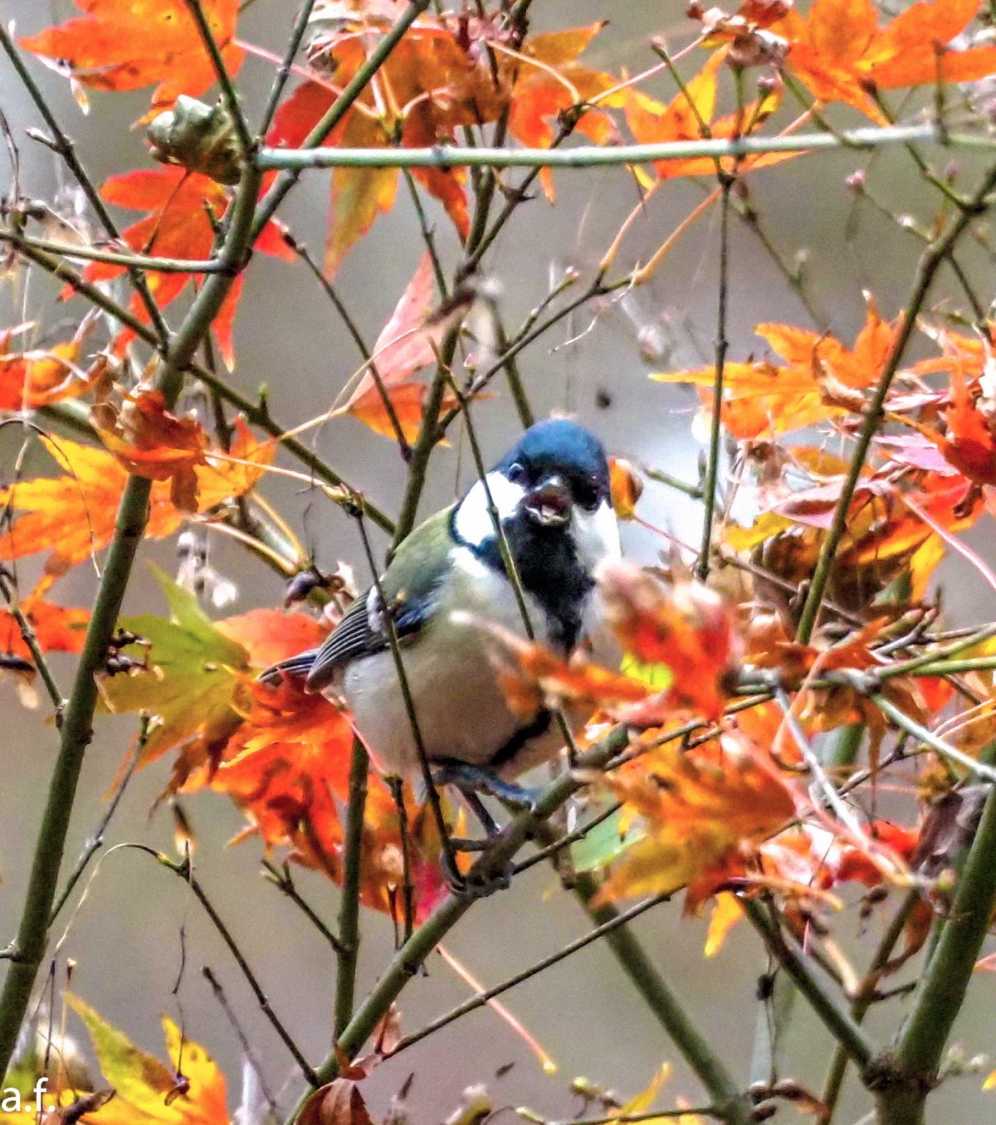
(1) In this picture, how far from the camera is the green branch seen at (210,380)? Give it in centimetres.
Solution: 52.6 centimetres
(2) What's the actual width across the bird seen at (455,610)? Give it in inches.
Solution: 2.7 inches
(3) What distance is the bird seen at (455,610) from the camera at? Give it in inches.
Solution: 21.7 inches
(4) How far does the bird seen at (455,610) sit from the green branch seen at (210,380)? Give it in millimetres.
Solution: 89 millimetres
